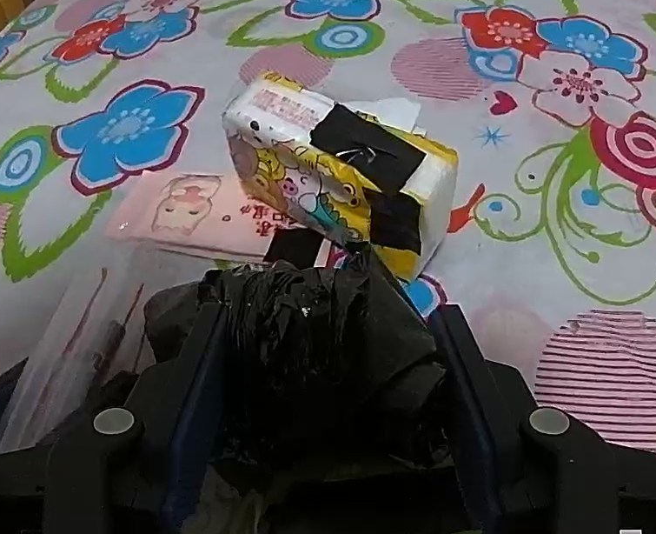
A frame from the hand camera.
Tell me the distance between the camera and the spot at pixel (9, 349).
Roughly 18.3 cm from the viewpoint.
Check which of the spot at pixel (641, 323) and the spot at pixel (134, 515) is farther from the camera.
The farther one is the spot at pixel (641, 323).
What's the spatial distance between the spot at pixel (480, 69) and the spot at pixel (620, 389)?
Straight line: 18.4 cm.
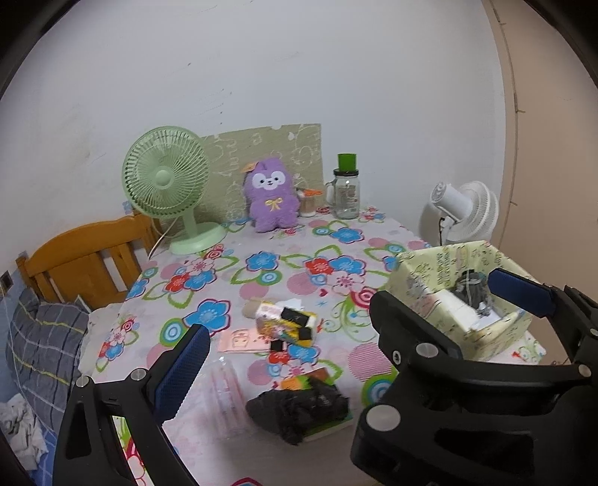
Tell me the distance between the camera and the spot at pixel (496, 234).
Roughly 95.5 cm from the viewpoint.
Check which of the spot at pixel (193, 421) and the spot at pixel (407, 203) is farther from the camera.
The farther one is the spot at pixel (407, 203).
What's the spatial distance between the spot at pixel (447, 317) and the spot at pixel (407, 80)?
Straight line: 85.1 cm.
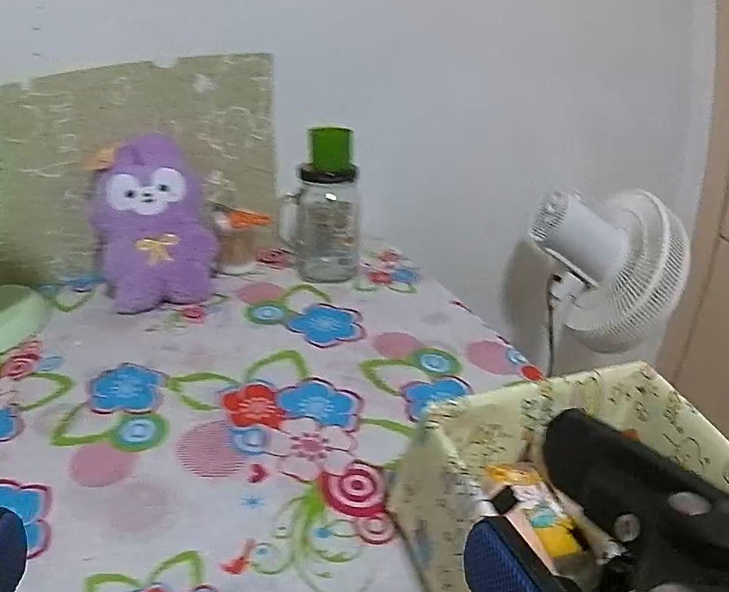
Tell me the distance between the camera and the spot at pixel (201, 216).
Roughly 60.6 cm from the viewpoint.
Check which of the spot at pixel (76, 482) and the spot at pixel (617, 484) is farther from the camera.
The farther one is the spot at pixel (76, 482).
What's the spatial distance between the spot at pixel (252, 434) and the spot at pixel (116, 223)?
Straight line: 31.5 cm.
